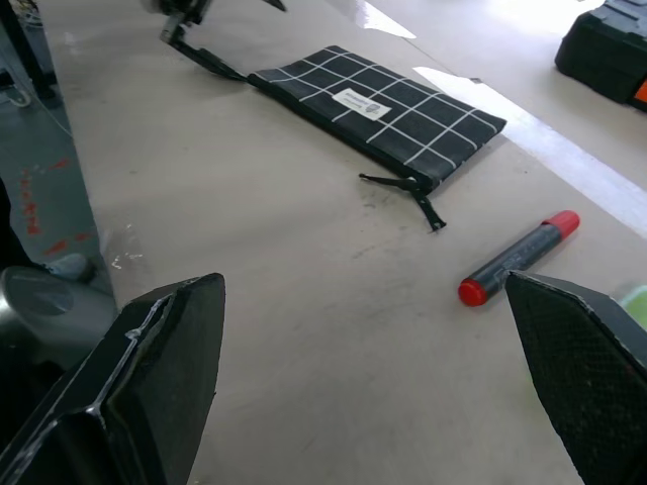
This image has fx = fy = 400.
Tell me the width of the marker in the real world. [millimeters] Leave out the unit. Answer: 16
Camera-wise, the marker or the pouch, which is closer? Answer: marker
